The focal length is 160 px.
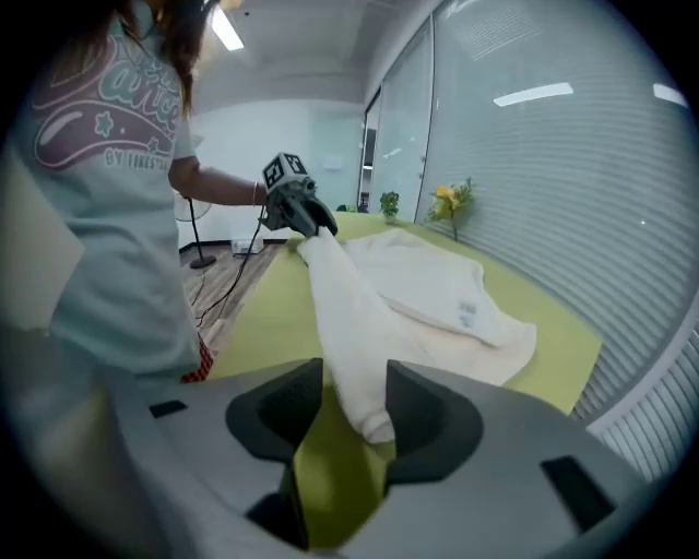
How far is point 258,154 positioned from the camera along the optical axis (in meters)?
1.99

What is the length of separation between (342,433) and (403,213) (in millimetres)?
1130

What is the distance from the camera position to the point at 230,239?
250.0 cm

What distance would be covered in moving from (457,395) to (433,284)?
7.99 inches

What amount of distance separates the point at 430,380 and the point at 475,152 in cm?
76.4

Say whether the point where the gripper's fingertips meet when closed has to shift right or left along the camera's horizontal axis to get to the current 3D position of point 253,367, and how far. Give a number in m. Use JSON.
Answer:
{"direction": "left", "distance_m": 0.067}

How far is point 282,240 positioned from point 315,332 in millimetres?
2969

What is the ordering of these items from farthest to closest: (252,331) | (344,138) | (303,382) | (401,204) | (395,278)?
(344,138) → (401,204) → (395,278) → (252,331) → (303,382)

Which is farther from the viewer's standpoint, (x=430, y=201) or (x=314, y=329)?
(x=430, y=201)

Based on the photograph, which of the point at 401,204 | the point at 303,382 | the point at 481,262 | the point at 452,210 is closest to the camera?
the point at 303,382

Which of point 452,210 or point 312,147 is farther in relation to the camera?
point 312,147

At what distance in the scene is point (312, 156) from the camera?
2148 mm

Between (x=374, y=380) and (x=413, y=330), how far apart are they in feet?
0.24

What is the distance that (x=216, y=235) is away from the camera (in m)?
2.41

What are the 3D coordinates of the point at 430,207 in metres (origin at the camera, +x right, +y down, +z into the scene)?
(0.331, -0.311, 0.639)

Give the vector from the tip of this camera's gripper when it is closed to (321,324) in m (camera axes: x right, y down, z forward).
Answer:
(-0.023, -0.011, 0.043)

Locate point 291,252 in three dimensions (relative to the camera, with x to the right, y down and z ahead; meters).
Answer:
(-0.123, -0.054, 0.311)

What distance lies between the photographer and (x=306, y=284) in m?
0.22

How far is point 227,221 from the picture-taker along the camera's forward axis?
234.4 cm

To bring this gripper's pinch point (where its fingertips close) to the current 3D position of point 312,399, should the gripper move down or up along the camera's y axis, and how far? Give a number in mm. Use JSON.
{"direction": "down", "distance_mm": 19}

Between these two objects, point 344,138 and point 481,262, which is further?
point 344,138

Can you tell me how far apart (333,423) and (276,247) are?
2.93m

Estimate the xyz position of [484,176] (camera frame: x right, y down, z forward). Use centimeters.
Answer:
(45.5, -36.2, 42.8)

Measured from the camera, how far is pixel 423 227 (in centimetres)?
76.1

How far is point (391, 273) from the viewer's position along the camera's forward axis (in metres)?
0.25

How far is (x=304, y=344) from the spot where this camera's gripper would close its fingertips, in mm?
42

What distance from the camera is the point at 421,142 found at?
736 mm
